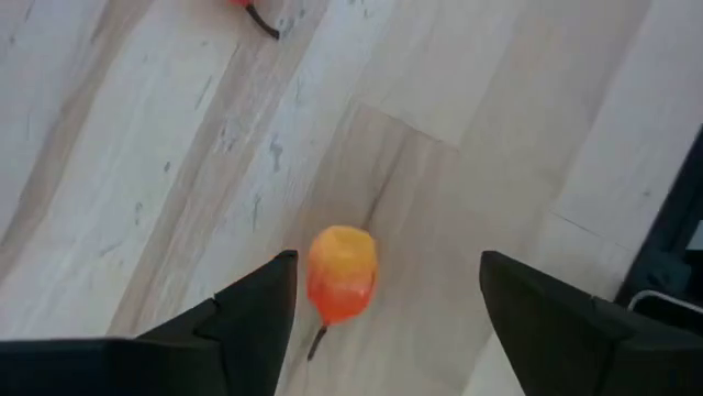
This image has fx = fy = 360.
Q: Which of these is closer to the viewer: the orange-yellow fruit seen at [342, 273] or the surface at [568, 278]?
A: orange-yellow fruit seen at [342, 273]
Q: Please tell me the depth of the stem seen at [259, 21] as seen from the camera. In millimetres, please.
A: 133
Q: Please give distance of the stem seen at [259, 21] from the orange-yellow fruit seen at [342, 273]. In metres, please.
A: 0.098
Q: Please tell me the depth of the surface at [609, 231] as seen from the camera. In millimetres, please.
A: 150
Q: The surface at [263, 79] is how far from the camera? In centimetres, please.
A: 13.6
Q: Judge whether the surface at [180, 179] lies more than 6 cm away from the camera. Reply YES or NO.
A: YES
